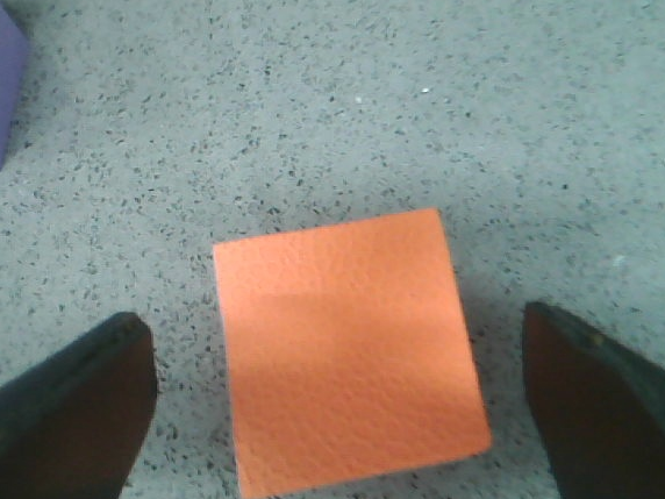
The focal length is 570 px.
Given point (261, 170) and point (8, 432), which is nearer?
point (8, 432)

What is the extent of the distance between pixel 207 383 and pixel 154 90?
0.387 ft

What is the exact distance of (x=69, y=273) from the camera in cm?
20.6

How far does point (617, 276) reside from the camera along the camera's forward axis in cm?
20.5

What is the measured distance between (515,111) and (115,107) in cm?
15.9

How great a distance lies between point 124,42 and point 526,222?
0.583 feet

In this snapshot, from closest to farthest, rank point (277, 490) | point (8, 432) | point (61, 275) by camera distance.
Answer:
1. point (8, 432)
2. point (277, 490)
3. point (61, 275)

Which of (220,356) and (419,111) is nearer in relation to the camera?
(220,356)

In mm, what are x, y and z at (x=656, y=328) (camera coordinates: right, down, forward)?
(111, 27, 199)

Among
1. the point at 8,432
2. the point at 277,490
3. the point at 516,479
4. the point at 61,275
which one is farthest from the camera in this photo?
the point at 61,275

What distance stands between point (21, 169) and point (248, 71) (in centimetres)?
9.5

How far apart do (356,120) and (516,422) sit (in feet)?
0.41

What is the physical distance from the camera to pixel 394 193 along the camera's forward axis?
0.21 metres

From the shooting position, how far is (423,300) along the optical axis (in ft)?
0.46

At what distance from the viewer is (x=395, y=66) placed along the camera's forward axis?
0.23 m

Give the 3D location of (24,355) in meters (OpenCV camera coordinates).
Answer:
(-0.104, 0.036, 0.198)

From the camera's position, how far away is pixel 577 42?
0.768ft

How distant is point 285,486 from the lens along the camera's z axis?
0.13 meters

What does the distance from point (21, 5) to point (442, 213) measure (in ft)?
0.65

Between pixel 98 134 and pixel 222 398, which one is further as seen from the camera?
pixel 98 134

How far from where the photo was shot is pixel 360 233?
0.474 ft

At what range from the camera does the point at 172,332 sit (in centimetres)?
20.0

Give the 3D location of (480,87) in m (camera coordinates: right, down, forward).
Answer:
(0.060, -0.065, 0.228)
